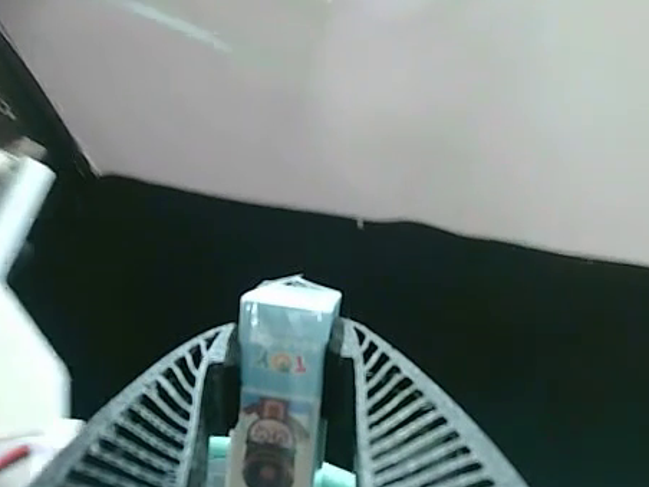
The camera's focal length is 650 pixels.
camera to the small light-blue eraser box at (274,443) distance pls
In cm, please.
12.9 cm
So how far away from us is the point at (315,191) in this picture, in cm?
56.0 cm
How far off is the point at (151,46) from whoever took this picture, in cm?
52.3 cm
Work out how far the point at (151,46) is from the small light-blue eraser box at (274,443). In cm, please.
46.0 cm
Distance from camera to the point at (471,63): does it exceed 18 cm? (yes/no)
Yes
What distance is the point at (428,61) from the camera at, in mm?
408 mm
